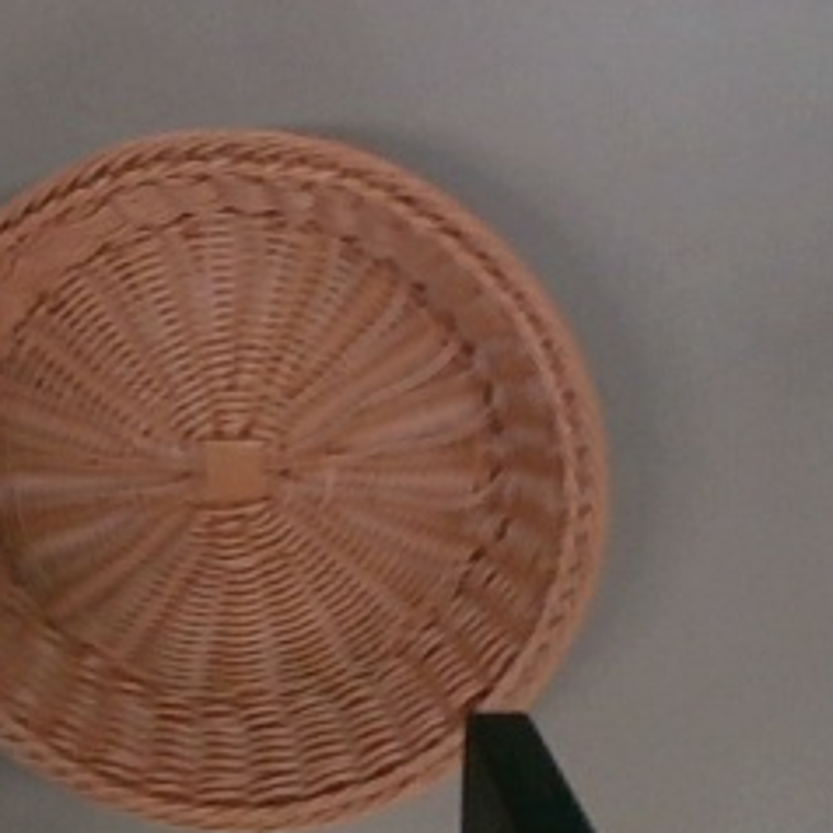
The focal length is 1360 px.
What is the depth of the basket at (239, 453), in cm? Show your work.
True size ≈ 28.9 cm
Opposite edges: (238, 134), (238, 831)
Apparent size = 831 - 134 = 697 px
Distance from the camera = focal length · true size / apparent size = 1360 · 28.9 / 697 = 56.4 cm
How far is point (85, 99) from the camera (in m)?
0.568
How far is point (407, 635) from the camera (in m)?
0.584
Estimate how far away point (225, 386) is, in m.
0.574
